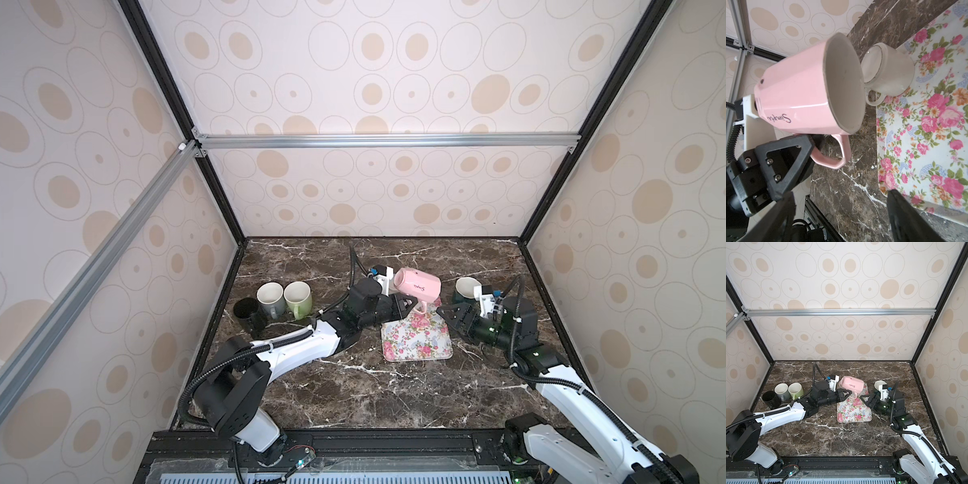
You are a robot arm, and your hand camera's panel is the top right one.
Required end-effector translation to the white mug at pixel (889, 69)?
8.9 cm right, 5.3 cm up and 19.3 cm forward to reach the white mug at pixel (889, 69).
